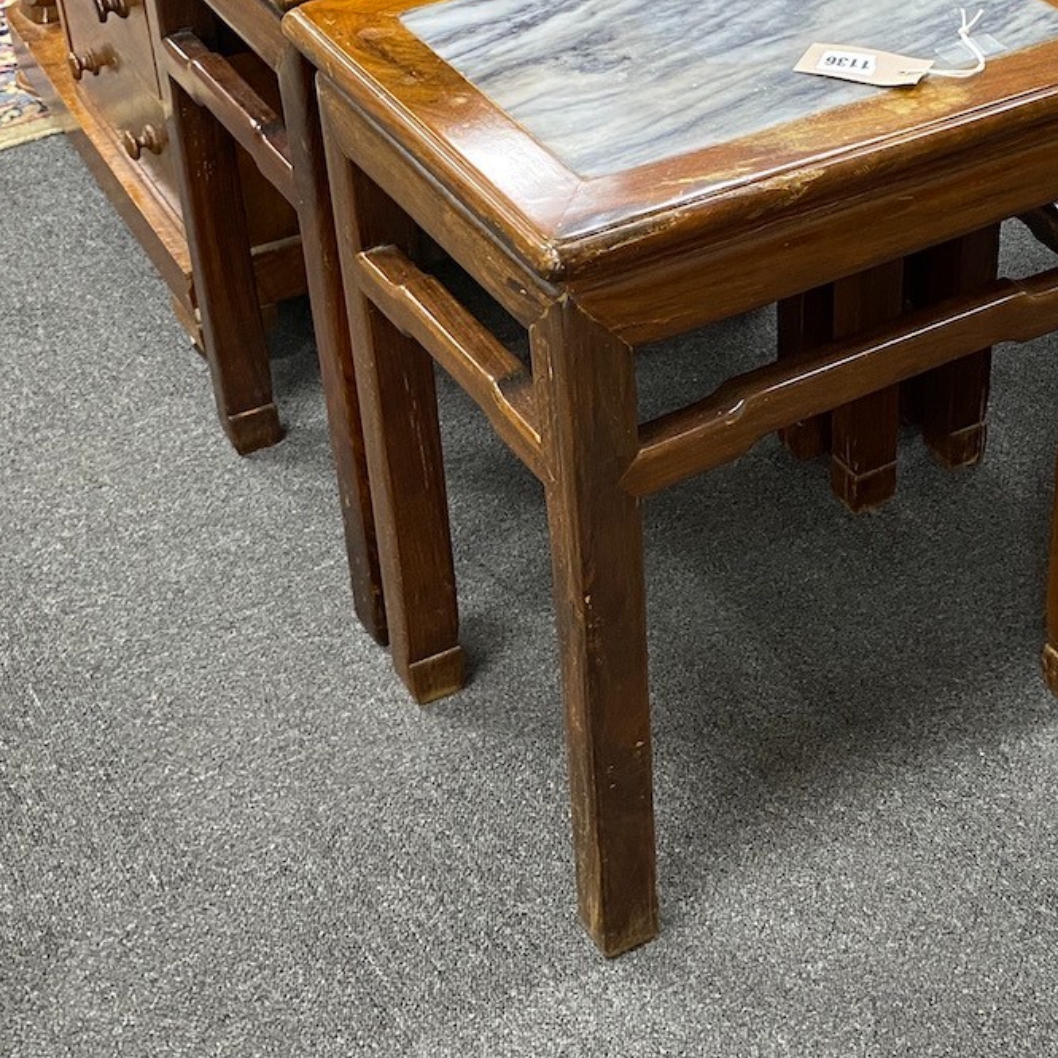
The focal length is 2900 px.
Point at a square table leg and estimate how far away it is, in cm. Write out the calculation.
Pixel: (600, 618)
Edges: (568, 298), (622, 949)
Apparent size = √((622 - 568)² + (949 - 298)²) = 653 px
Actual size ≈ 36.0 cm
Distance = focal length × actual size / apparent size = 2900 × 36.0 / 653 = 159.9 cm
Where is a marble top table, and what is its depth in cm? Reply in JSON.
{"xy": [713, 226], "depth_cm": 150.2}
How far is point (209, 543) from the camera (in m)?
2.029
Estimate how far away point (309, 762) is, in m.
1.846
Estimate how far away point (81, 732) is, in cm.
185.9
